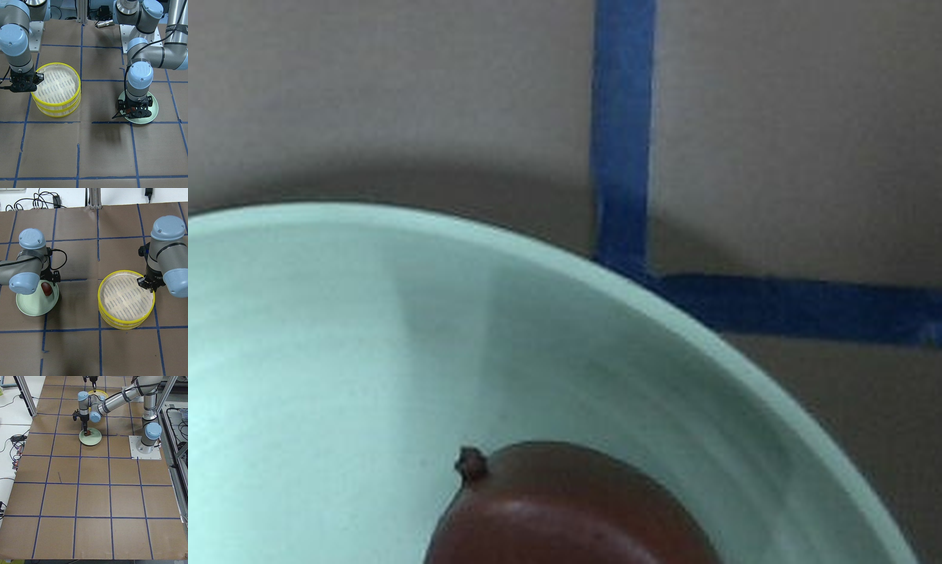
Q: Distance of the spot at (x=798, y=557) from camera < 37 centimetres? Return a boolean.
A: true
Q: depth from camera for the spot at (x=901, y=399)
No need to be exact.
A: approx. 19 centimetres
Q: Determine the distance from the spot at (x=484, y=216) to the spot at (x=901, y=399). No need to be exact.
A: approx. 8 centimetres
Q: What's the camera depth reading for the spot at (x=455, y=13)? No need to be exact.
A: approx. 19 centimetres
